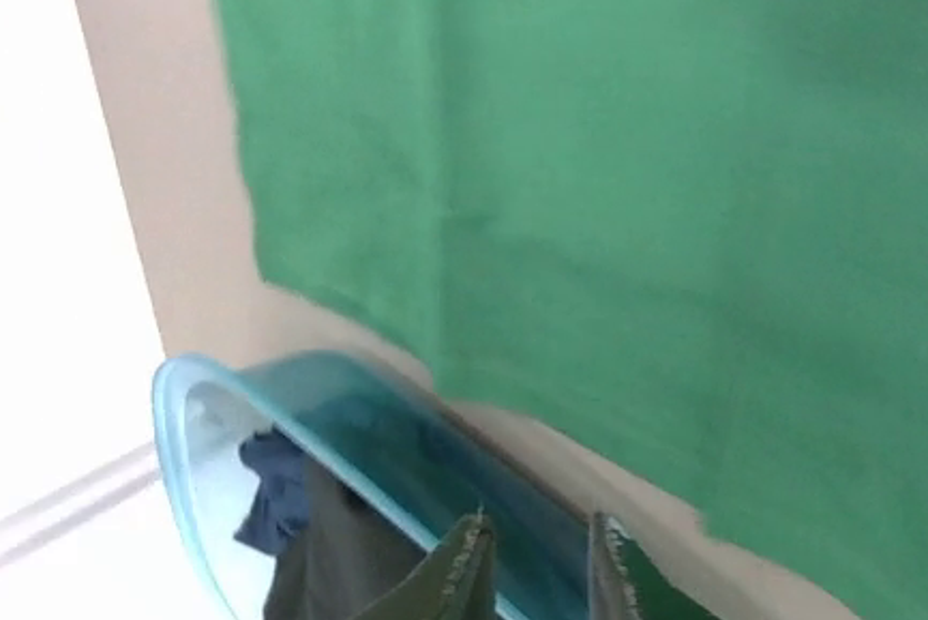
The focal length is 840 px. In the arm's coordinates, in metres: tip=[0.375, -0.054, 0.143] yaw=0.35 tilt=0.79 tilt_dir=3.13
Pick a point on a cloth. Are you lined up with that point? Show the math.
Cloth: pixel (815, 211)
Spot straight below the gripper: (853, 307)
Error right in the picture ≈ -0.015 m
Error up in the picture ≈ 0.023 m
Picture right, in the arm's axes = (cos(yaw), sin(yaw)) = (cos(0.35), sin(0.35)) = (0.939, 0.343)
Picture up, in the arm's axes = (-sin(yaw), cos(yaw)) = (-0.343, 0.939)
Move = error right · picture right + error up · picture up = -0.015 · (0.939, 0.343) + 0.023 · (-0.343, 0.939) = (-0.022, 0.016) m
New position = tip + move = (0.375, -0.054) + (-0.022, 0.016) = (0.353, -0.038) m
Distance to move = √((-0.022)² + 0.016²) = 0.027 m
Lined up (within 0.02 m)? 0.027 ≥ 0.02, so no
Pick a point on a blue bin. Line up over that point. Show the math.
Blue bin: pixel (363, 421)
Spot straight below the gripper: (853, 307)
Error right in the picture ≈ -0.178 m
Error up in the picture ≈ -0.100 m
Picture right, in the arm's axes = (cos(yaw), sin(yaw)) = (cos(0.35), sin(0.35)) = (0.939, 0.343)
Picture up, in the arm's axes = (-sin(yaw), cos(yaw)) = (-0.343, 0.939)
Move = error right · picture right + error up · picture up = -0.178 · (0.939, 0.343) + (-0.100) · (-0.343, 0.939) = (-0.133, -0.155) m
New position = tip + move = (0.375, -0.054) + (-0.133, -0.155) = (0.242, -0.209) m
Distance to move = √((-0.133)² + (-0.155)²) = 0.204 m
Already lined up (within 0.02 m)? 0.204 ≥ 0.02, so no
